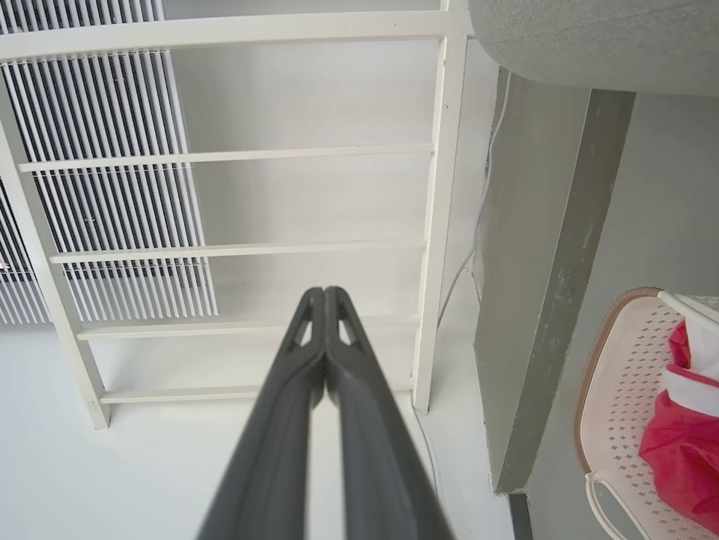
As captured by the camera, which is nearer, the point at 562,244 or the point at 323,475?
the point at 562,244

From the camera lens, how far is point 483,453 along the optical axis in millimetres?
962

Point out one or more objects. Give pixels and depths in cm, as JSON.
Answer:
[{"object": "basket", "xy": [617, 391], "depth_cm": 51.4}]

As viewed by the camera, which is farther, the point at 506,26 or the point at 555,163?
the point at 555,163

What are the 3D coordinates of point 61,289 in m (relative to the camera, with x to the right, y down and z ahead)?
(-0.655, 0.043, 0.727)

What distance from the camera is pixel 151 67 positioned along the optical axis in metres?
0.644

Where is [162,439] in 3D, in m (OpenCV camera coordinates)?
(-0.504, 0.440, 0.889)

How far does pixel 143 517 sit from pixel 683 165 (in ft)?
4.059

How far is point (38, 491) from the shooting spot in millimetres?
801

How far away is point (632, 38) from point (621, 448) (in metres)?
0.518

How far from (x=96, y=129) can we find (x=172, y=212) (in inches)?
8.68

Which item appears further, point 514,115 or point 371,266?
point 371,266

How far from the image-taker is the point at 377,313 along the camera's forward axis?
111.2 centimetres

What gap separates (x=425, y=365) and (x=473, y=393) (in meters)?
0.193

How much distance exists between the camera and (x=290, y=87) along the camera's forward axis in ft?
2.794

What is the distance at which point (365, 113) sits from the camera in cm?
89.9

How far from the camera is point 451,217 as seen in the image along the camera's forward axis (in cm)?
100.8

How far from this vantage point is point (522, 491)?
94.0 centimetres
